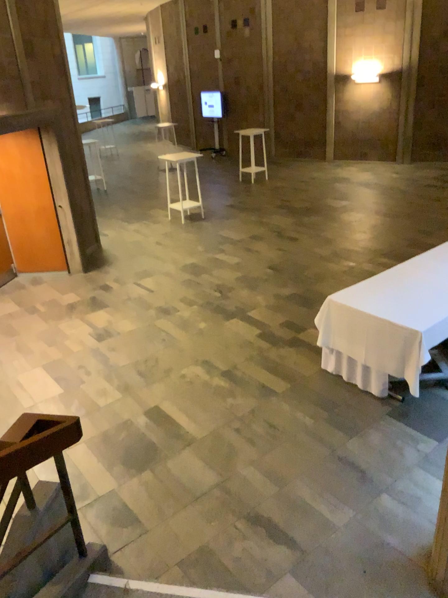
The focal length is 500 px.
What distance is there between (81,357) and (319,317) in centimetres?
237

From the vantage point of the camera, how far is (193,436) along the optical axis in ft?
12.5

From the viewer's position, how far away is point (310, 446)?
3.63 metres

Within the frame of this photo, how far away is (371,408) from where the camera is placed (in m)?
3.98

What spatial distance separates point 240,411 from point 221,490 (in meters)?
0.85

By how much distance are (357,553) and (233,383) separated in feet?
6.12

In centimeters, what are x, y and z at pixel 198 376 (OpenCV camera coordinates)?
(-23, 76, 455)

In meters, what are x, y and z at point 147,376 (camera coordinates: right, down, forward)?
(-0.70, 0.77, 4.61)

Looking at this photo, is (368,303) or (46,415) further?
(368,303)

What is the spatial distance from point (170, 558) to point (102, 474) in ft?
2.85

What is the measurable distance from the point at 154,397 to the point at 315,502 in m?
1.70

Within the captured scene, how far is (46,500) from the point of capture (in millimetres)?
2684

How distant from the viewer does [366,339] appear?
400 centimetres

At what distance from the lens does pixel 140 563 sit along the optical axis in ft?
9.34

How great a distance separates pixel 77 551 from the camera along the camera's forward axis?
8.93 feet

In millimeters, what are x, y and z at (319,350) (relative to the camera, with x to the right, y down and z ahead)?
(885, 530, 4566)

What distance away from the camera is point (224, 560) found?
2.82m

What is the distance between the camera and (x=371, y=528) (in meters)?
2.96

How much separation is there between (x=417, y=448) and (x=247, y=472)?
1217 millimetres
